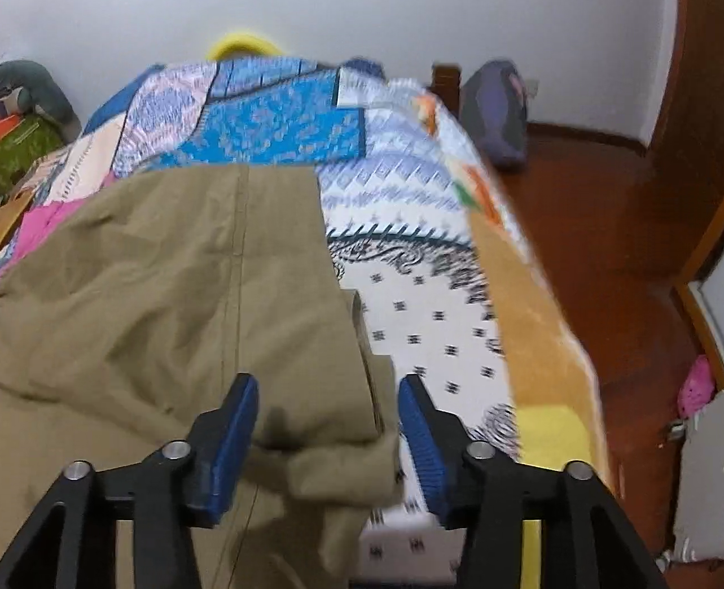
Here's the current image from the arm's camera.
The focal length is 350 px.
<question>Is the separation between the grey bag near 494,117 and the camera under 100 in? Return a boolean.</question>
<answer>True</answer>
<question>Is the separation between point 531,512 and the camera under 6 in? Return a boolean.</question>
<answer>True</answer>
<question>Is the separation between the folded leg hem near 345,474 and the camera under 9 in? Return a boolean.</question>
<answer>True</answer>
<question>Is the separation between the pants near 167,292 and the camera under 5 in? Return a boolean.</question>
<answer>False</answer>
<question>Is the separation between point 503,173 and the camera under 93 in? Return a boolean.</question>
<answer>True</answer>
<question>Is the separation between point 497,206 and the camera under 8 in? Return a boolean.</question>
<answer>False</answer>
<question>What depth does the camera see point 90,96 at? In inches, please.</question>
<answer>42.8 in.</answer>
